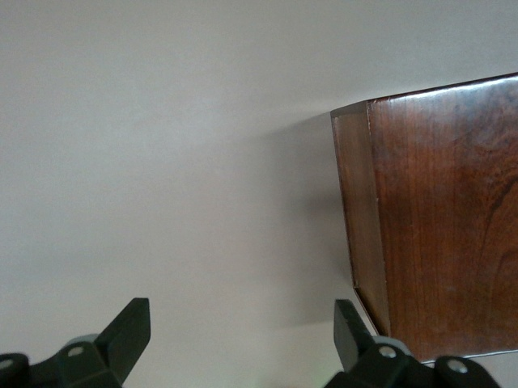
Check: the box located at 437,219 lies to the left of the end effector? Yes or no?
No

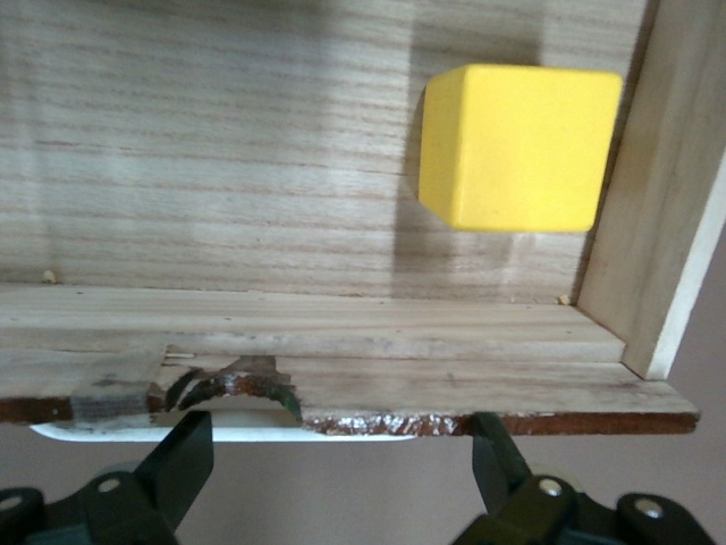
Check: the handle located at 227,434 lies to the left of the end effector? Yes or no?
Yes

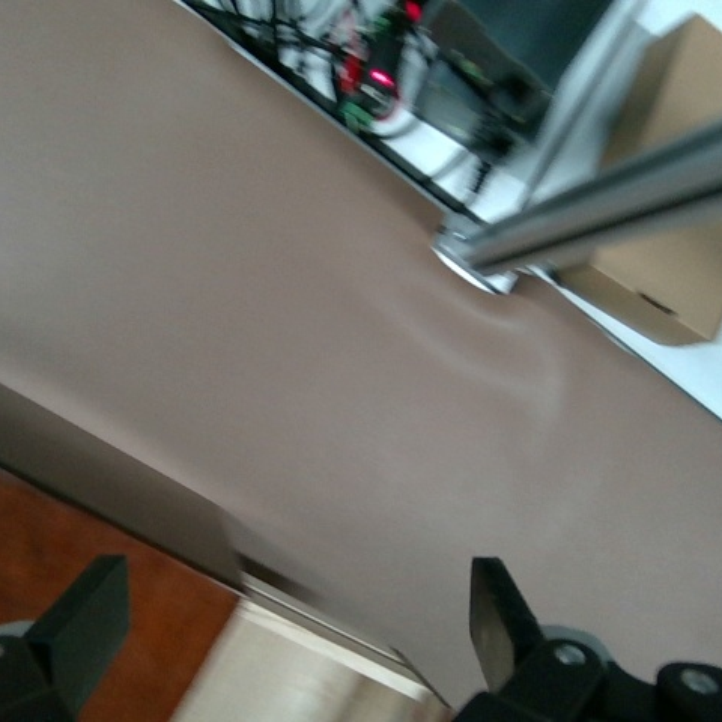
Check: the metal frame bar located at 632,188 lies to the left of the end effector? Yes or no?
No

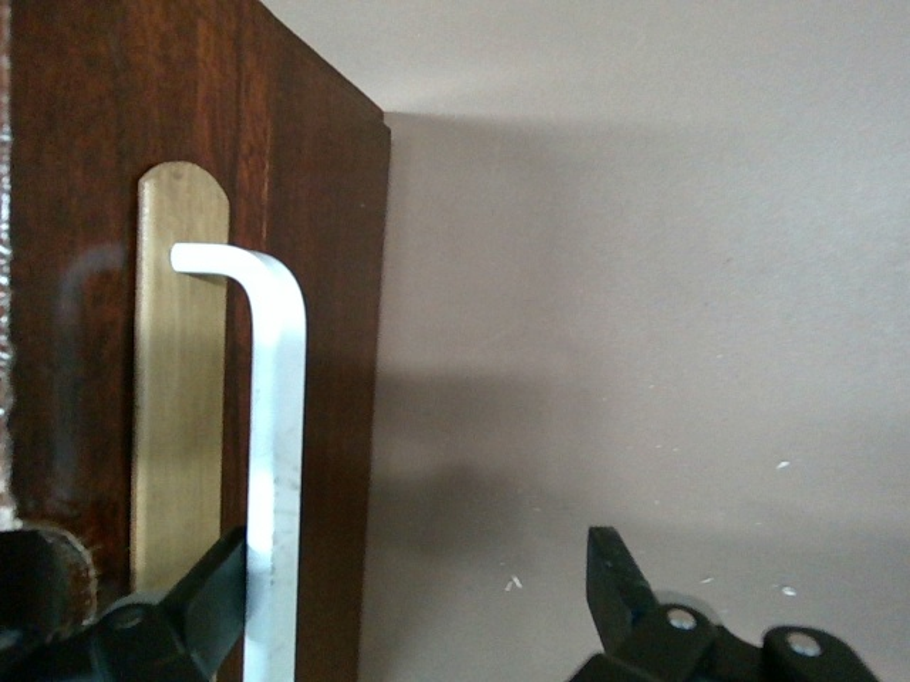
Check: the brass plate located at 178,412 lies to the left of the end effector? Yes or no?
Yes

